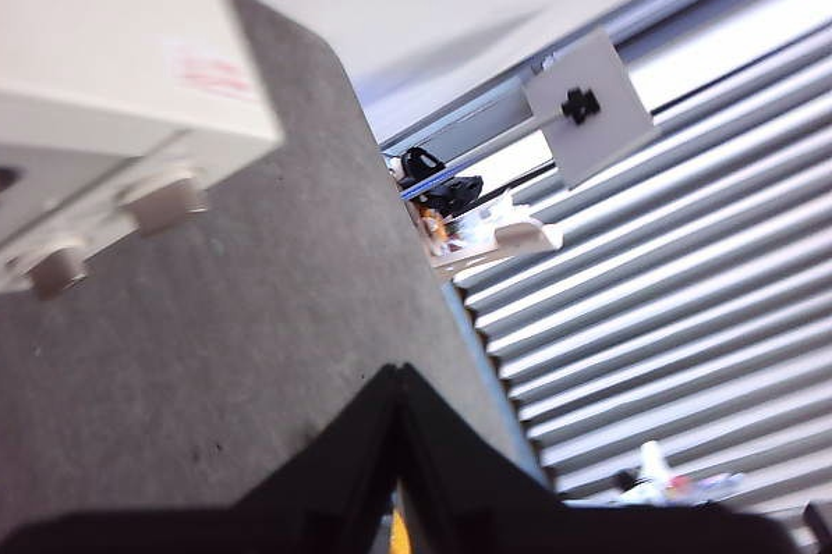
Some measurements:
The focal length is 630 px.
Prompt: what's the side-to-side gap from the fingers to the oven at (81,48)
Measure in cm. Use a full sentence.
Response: Measured sideways from the fingers, the position of the oven at (81,48) is 9.5cm left.

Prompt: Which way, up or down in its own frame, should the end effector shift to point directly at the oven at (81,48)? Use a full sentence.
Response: In the gripper frame, the vertical direction toward the oven at (81,48) is up.

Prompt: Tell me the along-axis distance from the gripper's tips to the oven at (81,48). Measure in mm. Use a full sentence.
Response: The axial distance from the jaws to the oven at (81,48) is 95mm.

